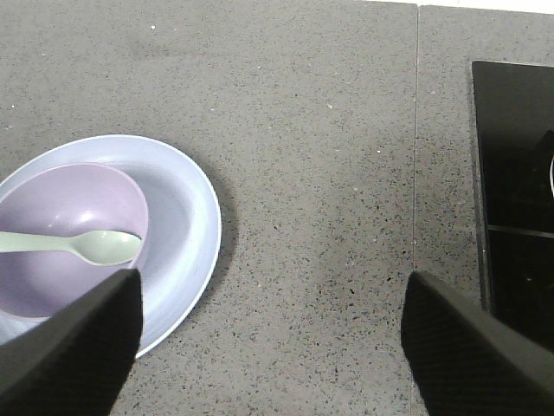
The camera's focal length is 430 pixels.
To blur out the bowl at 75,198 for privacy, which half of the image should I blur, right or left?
left

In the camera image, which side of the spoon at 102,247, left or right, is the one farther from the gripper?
left

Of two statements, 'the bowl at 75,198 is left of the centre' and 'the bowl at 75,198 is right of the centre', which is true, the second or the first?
the first

